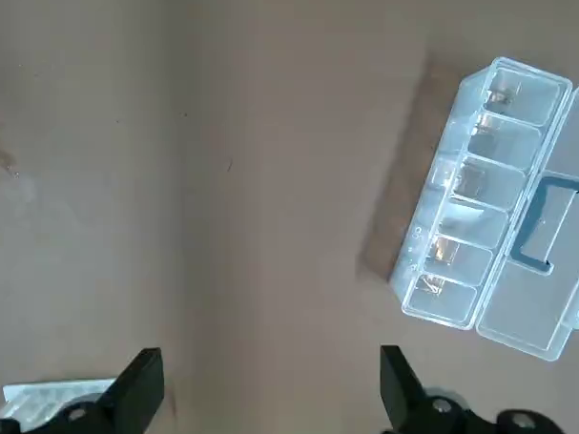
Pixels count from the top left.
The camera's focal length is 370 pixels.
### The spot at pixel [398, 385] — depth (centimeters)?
Approximately 11.0 centimeters.

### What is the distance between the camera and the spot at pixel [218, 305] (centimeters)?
Approximately 61.4 centimeters.

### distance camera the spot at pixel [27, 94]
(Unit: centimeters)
Approximately 55.2 centimeters.

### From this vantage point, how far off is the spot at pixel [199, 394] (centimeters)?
Approximately 64.4 centimeters.

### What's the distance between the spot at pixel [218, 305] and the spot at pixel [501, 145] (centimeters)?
Approximately 50.8 centimeters.

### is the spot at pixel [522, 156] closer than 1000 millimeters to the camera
Yes.

